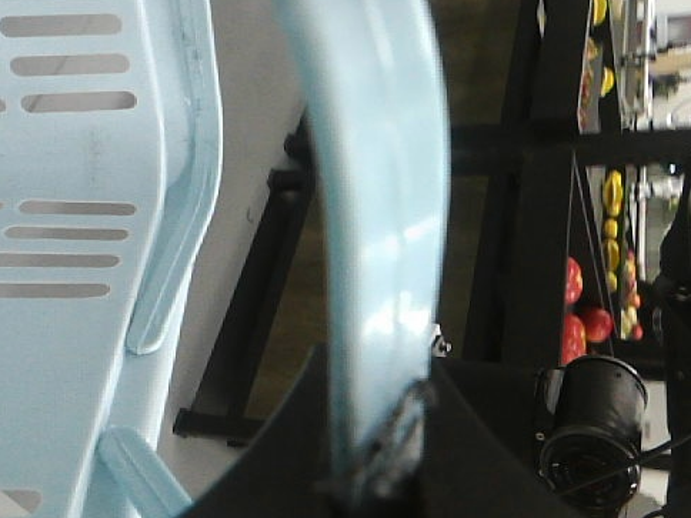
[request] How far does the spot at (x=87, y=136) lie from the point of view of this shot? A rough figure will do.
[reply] 28cm or so.
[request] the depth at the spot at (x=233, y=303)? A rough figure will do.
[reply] The spot at (x=233, y=303) sits about 160cm away.
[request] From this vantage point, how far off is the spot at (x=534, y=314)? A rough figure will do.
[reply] Around 129cm.
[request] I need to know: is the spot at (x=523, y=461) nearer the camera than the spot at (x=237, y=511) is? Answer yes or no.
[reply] No
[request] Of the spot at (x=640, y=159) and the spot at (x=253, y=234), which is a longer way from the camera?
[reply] The spot at (x=253, y=234) is farther.
